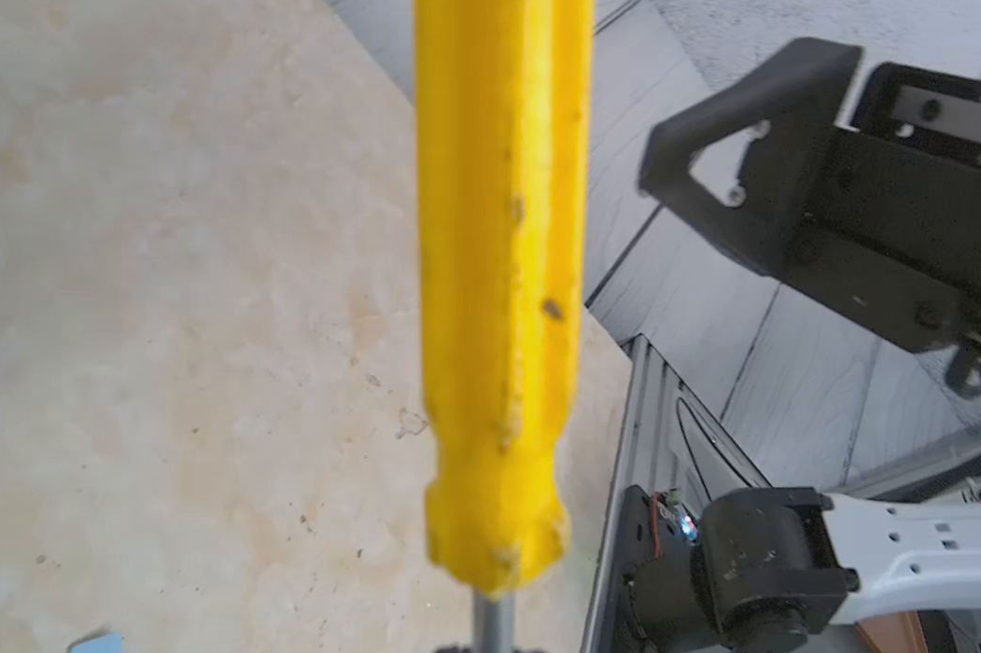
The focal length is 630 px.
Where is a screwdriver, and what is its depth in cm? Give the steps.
Location: (490, 396)
Opposite edges: (422, 318), (580, 318)
Span in pixels = 580 - 422 = 158 px
Real span ≈ 1.6 cm
Distance from the camera = focal length × real span / span in pixels = 630 × 1.6 / 158 = 6.4 cm
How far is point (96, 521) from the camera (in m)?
0.260
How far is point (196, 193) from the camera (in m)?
0.374
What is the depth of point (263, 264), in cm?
38.5
